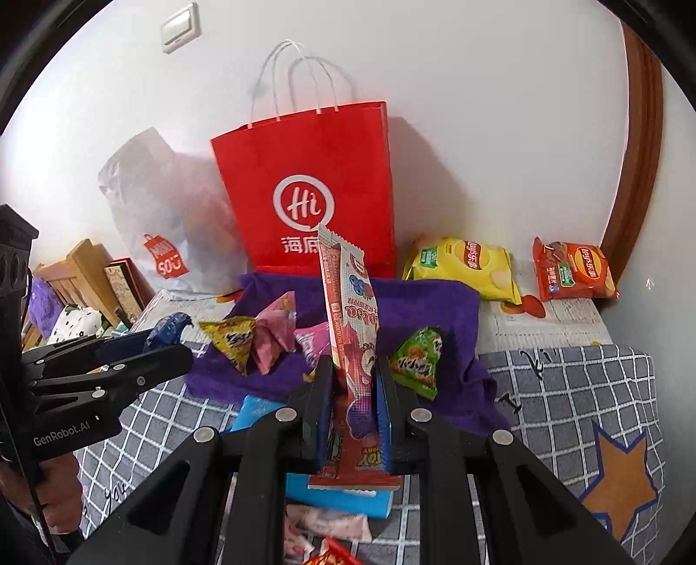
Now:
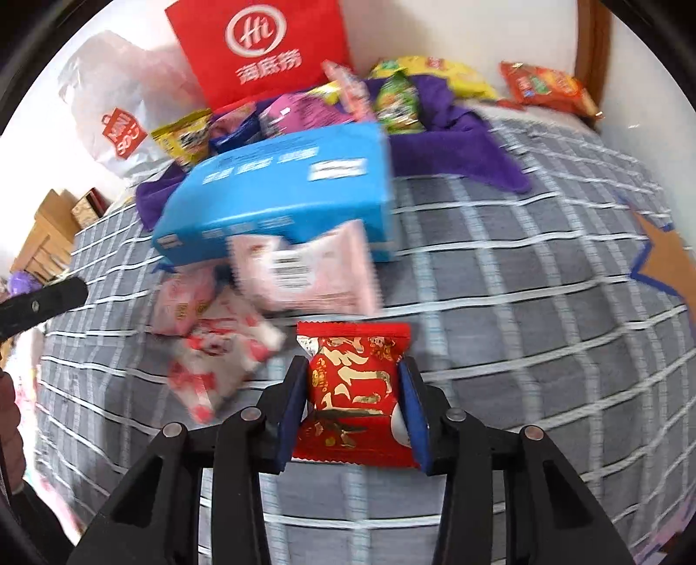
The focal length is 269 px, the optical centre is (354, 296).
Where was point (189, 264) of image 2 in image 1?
hidden
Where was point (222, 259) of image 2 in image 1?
hidden
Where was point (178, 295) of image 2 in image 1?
hidden
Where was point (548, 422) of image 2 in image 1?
out of view
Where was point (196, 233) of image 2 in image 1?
hidden
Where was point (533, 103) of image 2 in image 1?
[556, 297]
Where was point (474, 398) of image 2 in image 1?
out of view
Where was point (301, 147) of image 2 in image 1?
hidden
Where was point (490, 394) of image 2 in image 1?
out of view
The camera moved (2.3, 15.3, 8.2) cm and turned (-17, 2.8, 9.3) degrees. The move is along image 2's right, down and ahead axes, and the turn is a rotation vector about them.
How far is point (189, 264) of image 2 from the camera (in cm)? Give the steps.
In image 1: hidden, so can't triangulate
Estimated depth: about 15.7 cm
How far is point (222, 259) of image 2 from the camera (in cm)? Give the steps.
In image 1: hidden, so can't triangulate
Estimated depth: about 15.2 cm
